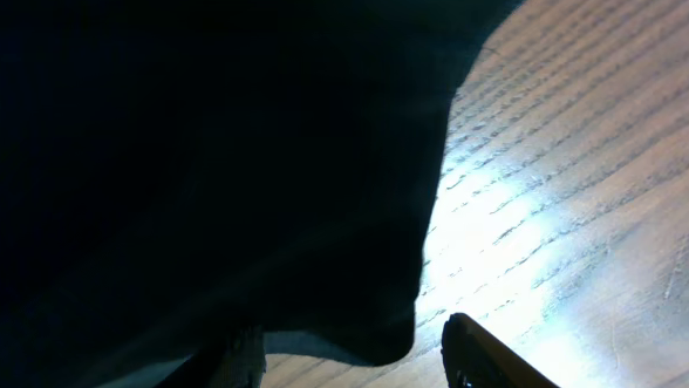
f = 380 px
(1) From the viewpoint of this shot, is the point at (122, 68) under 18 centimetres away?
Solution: yep
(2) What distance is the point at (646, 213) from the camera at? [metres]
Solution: 0.108
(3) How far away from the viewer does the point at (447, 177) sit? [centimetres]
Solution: 9.7
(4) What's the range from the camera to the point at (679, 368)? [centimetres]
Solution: 13.2
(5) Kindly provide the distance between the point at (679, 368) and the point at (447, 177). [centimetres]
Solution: 12.1
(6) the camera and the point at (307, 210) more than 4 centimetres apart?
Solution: yep
